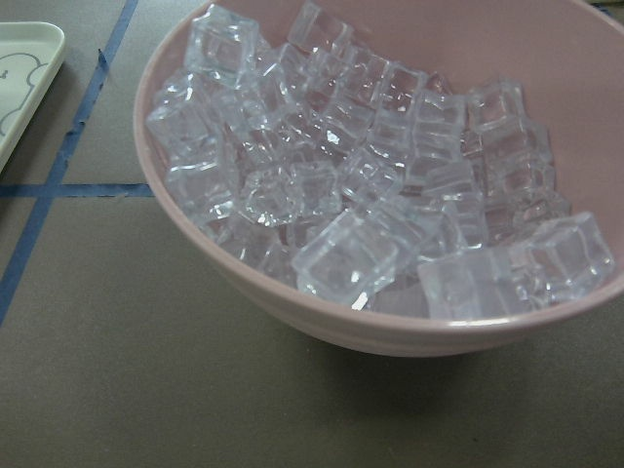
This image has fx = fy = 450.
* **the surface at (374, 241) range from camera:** 135 millimetres
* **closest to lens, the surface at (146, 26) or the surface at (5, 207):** the surface at (5, 207)
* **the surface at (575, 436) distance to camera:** 188 millimetres
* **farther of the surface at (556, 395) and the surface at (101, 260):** the surface at (101, 260)
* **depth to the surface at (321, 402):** 198 millimetres
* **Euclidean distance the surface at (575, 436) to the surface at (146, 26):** 397 millimetres
